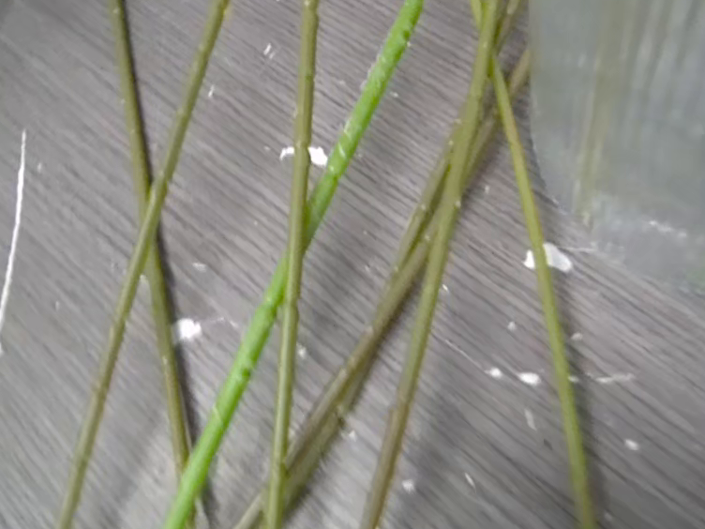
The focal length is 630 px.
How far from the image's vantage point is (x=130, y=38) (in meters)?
0.22

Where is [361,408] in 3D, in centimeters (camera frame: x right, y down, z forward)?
(0.3, 3.6, 16.6)

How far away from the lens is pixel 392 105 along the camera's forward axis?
0.18 metres

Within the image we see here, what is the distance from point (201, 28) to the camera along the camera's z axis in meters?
0.21

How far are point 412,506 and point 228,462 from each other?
53mm

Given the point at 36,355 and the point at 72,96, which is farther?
the point at 72,96

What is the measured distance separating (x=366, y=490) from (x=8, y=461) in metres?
0.12

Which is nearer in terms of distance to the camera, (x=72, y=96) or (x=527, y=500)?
(x=527, y=500)

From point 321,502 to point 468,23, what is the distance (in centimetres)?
13.1

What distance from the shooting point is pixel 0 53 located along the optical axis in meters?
0.24

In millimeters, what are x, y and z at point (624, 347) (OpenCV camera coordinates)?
(65, 19, 147)

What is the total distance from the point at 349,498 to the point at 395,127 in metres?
0.10

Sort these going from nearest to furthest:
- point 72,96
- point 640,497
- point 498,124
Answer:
point 640,497
point 498,124
point 72,96

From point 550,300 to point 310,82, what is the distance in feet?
0.27

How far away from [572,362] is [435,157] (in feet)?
0.21

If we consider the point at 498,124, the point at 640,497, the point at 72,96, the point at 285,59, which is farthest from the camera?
the point at 72,96

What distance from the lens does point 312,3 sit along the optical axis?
19.4 centimetres

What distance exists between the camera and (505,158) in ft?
0.55

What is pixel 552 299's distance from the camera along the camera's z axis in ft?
0.49

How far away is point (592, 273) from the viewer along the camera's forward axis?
15.3 cm

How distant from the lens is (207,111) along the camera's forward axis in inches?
8.10

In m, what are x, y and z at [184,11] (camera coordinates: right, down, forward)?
(-0.056, -0.080, 0.219)

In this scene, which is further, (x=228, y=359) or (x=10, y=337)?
(x=10, y=337)
